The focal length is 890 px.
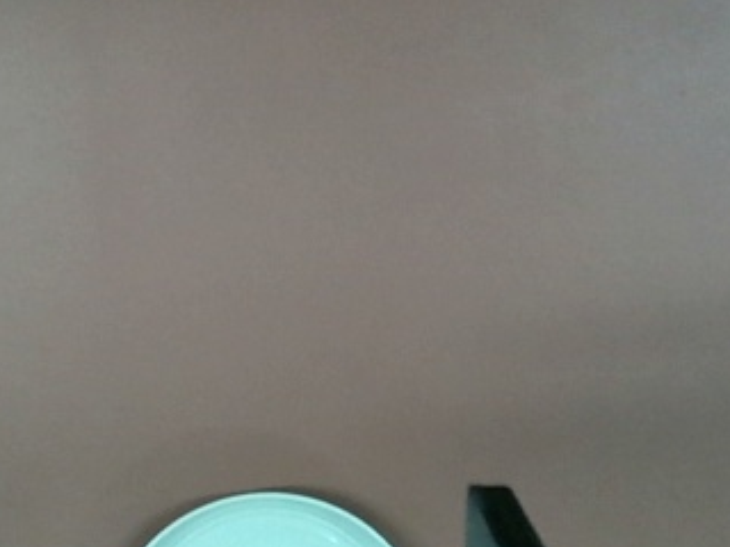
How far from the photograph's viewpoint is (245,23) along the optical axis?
1.766 ft

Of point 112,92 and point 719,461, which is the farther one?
point 719,461

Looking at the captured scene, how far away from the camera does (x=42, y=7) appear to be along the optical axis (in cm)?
52.4

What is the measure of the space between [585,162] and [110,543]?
38.2 centimetres

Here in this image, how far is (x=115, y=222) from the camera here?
1.774 feet

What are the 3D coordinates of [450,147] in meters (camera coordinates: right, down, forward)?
(0.053, -0.080, 0.558)

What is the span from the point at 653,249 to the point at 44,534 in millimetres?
423

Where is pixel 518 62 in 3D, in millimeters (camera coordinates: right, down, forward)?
(96, -133, 558)

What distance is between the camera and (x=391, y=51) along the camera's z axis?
54.9 cm

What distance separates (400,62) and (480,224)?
0.11 m

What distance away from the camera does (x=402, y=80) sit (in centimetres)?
55.1

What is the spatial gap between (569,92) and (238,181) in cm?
21.6

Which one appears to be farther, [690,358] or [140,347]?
[690,358]

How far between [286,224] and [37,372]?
18.2 centimetres

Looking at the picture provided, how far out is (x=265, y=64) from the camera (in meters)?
0.54

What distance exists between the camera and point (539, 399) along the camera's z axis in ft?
1.90

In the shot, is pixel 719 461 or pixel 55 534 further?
pixel 719 461

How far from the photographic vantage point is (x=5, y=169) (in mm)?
531

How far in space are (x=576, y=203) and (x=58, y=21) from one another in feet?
1.13

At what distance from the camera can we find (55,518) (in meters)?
0.55

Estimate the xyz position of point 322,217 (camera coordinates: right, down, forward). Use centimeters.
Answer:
(-2.7, -3.6, 55.4)
